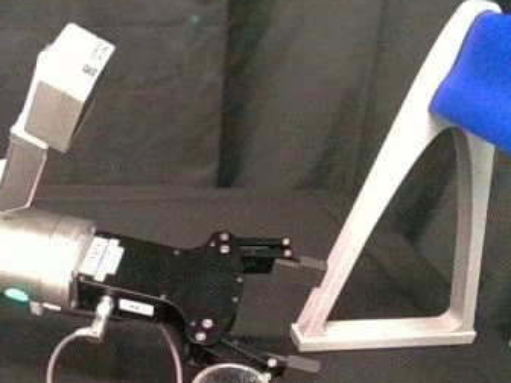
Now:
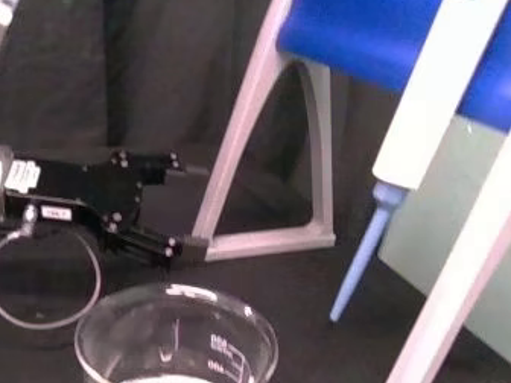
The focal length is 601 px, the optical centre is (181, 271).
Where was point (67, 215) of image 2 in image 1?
[149, 310]
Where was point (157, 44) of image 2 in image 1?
[283, 79]
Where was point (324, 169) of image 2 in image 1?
[473, 256]
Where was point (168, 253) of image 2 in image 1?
[265, 373]
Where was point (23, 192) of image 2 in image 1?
[99, 279]
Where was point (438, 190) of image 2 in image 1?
out of view
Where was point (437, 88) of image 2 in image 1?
out of view
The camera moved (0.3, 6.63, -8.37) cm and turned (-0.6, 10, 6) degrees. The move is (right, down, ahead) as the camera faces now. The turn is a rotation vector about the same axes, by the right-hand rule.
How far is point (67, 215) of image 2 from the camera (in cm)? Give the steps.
Match in image 1: (149, 310)
Lens distortion: small
Corrected for the turn = (149, 310) rotated by (0.6, -10, -6) degrees = (46, 313)
Parallax in y = 313 - 215 = 98 px
Pixels from centre = 313 - 271 = 42 px
Depth = (focal length * move down - pixels from centre * move ahead) / parallax = (601 * 6.63 - 42 * (-8.37)) / 98 = (3984.63 - (-351.54)) / 98 = 4336.17 / 98 = 44.2 cm
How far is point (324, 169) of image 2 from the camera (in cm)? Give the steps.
Match in image 1: (473, 256)
Lens distortion: small
Corrected for the turn = (473, 256) rotated by (0.6, -10, -6) degrees = (349, 228)
Parallax in y = 228 - 169 = 59 px
Pixels from centre = 228 - 271 = -43 px
Depth = (focal length * move down - pixels from centre * move ahead) / parallax = (601 * 6.63 - (-43) * (-8.37)) / 59 = (3984.63 - 359.91) / 59 = 3624.72 / 59 = 61.4 cm
